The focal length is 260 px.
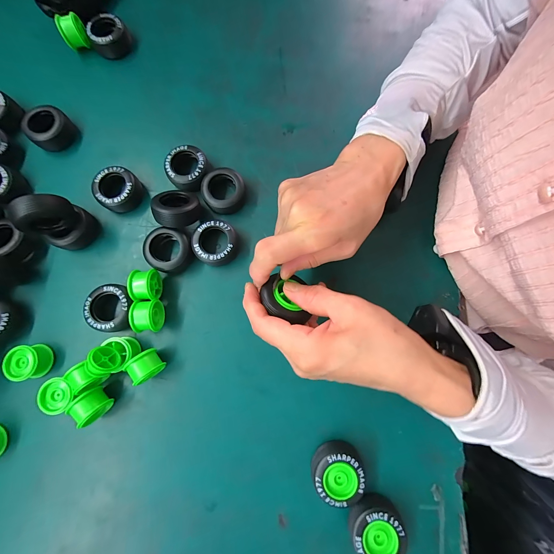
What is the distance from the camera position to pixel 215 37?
357mm

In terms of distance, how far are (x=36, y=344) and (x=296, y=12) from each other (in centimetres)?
52.0

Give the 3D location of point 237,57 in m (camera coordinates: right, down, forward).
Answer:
(-0.052, -0.296, 0.352)

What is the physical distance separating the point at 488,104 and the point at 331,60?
22.9 cm

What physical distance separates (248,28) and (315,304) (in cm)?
39.6

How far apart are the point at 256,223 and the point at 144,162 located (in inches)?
6.25

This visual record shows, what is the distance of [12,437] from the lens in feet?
0.874

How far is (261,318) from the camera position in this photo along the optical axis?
0.656 feet

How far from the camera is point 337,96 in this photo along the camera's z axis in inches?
13.22

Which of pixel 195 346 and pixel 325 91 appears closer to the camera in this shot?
pixel 195 346

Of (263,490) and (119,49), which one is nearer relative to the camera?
(263,490)

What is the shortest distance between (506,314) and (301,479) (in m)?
0.267

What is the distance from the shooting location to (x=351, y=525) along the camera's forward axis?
9.15 inches

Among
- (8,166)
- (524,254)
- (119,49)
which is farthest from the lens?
(119,49)

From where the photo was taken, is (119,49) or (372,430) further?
(119,49)

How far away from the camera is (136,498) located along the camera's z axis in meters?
0.254

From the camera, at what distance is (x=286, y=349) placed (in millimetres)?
182

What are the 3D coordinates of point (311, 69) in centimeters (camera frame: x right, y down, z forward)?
(4.7, -27.7, 34.7)

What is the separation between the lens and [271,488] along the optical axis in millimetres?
254

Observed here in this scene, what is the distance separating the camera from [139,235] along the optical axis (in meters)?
0.305

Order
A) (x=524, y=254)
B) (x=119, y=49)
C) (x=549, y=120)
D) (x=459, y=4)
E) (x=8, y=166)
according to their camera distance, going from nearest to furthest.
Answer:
1. (x=549, y=120)
2. (x=524, y=254)
3. (x=459, y=4)
4. (x=8, y=166)
5. (x=119, y=49)

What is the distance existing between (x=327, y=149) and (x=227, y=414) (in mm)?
330

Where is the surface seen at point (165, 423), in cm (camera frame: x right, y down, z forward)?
(-11.5, 15.2, 26.8)
